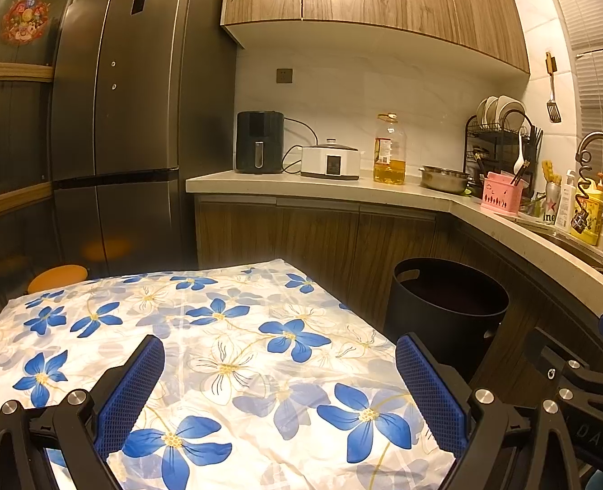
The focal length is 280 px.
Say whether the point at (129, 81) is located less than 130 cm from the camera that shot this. yes
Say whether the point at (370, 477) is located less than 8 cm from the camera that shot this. no
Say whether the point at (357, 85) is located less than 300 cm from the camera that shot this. yes
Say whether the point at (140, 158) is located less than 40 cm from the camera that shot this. no
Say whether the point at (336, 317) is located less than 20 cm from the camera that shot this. no
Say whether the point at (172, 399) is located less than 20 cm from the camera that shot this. no
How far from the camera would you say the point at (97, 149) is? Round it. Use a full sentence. The z-distance from the camera to the point at (97, 149) is 82 cm.
